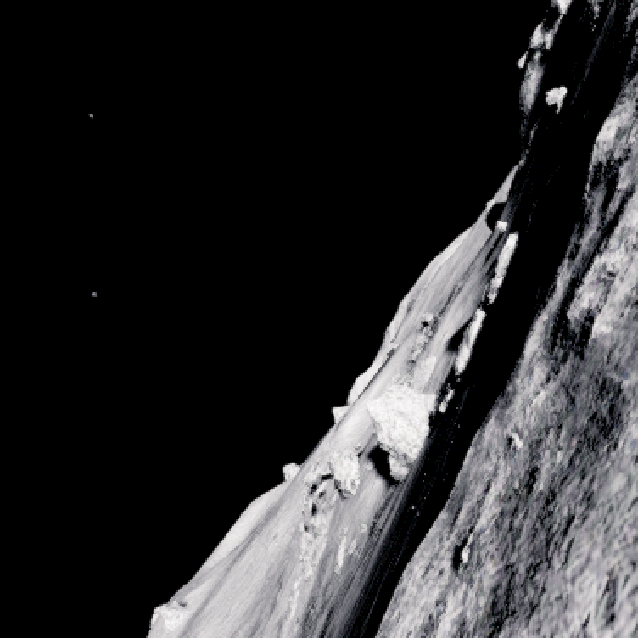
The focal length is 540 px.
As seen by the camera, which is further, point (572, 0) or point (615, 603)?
point (572, 0)

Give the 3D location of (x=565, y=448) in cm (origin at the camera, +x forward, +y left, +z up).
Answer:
(237, -116, -61)

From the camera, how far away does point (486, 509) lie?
2917 mm

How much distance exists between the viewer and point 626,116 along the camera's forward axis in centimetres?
351

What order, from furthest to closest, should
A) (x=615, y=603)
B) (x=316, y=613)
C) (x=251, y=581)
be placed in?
(x=251, y=581) > (x=316, y=613) > (x=615, y=603)

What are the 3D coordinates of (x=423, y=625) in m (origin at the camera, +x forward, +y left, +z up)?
(2.92, -0.60, -1.73)

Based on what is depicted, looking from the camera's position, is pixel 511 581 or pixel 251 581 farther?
pixel 251 581

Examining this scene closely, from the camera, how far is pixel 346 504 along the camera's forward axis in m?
28.0

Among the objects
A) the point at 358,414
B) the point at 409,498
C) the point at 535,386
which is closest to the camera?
the point at 535,386

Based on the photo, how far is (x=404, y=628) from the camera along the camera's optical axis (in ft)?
10.4

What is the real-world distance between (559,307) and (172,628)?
74973 mm

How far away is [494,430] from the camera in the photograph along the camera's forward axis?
3370 millimetres

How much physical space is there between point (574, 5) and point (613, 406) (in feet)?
121

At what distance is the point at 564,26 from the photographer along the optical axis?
3144 cm

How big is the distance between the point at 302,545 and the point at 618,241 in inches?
1274

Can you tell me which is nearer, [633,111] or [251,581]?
[633,111]

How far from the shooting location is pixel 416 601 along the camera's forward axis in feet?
10.4

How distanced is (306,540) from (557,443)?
32214 millimetres

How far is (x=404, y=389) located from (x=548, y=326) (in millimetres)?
18448

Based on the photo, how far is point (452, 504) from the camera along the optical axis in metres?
3.59

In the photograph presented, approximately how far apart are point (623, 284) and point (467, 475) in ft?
5.52

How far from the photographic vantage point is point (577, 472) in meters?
2.15

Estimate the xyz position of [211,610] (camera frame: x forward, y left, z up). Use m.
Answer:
(53.72, 10.22, -28.80)
